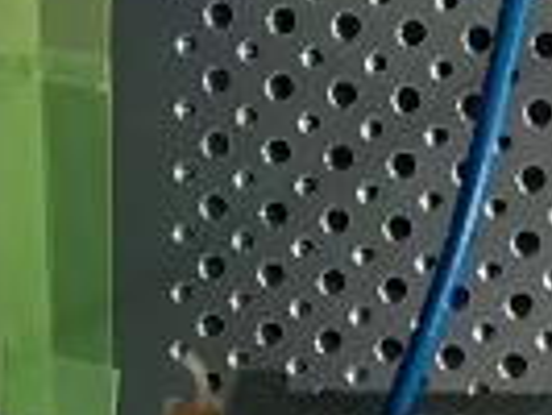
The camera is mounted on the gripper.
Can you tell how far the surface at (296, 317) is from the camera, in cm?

40.1 cm

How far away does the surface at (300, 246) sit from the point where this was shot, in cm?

39.8 cm

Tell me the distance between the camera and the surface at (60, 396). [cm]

43.2 cm

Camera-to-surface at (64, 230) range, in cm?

41.8 cm

